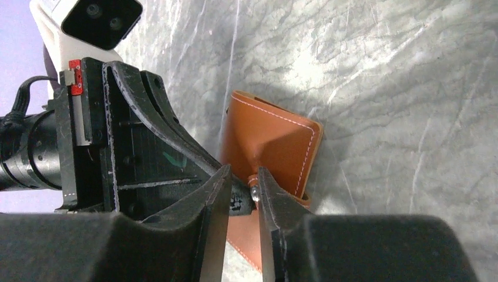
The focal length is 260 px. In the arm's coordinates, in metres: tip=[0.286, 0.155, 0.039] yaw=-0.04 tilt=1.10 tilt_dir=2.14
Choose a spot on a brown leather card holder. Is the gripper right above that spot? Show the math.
Brown leather card holder: at (272, 138)
Spot straight below the gripper: (278, 166)
Offset right in the picture: about 0.010 m (as if seen from straight overhead; perspective puts the point's pixel left of the landing spot)
Offset up in the picture: about 0.019 m
Picture right, in the arm's axes = (cos(yaw), sin(yaw)) = (cos(-0.04), sin(-0.04)) = (0.999, -0.040)
Picture up, in the arm's axes = (-sin(yaw), cos(yaw)) = (0.040, 0.999)
Move = offset right * picture right + offset up * picture up = 0.010 * (0.999, -0.040) + 0.019 * (0.040, 0.999) = (0.011, 0.019) m
New position = tip + move = (0.286, 0.155) + (0.011, 0.019) = (0.297, 0.174) m
Distance to move = sqrt(0.011^2 + 0.019^2) = 0.022 m
Lined up (within 0.02 m)? 0.022 >= 0.02, so no
